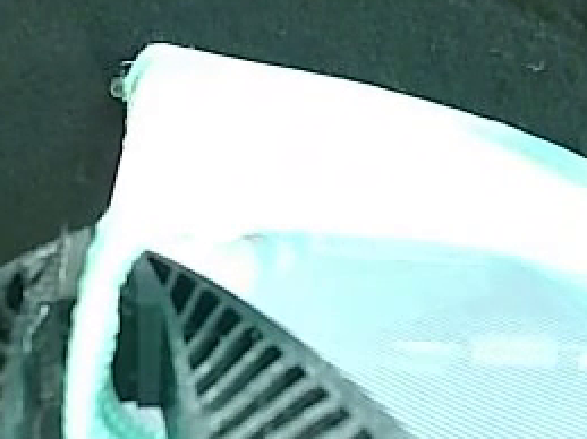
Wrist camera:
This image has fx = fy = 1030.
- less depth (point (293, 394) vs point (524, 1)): point (293, 394)
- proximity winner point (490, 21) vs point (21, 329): point (21, 329)
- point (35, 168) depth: 271 mm
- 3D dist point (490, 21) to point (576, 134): 38 mm
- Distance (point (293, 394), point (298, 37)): 188 mm
